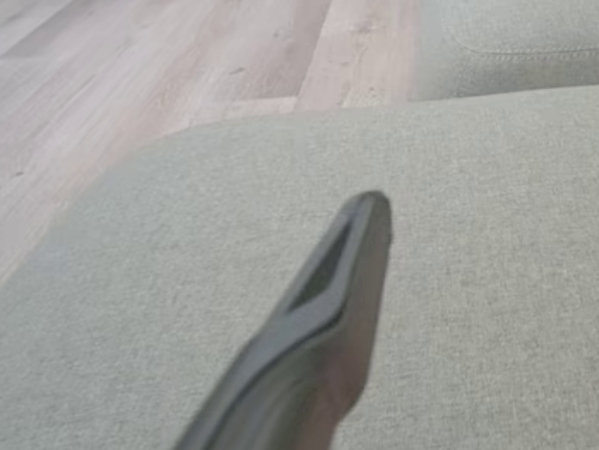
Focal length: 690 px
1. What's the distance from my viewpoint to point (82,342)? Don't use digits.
Thirty-seven centimetres.
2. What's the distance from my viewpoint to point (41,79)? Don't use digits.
One hundred sixty-five centimetres.
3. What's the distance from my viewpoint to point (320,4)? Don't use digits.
One hundred eighty centimetres.
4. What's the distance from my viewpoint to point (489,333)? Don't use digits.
Twenty-nine centimetres.
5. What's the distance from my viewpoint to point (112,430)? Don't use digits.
Thirty-two centimetres.
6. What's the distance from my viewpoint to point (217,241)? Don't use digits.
Forty centimetres.
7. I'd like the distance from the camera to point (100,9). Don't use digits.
Two hundred centimetres.
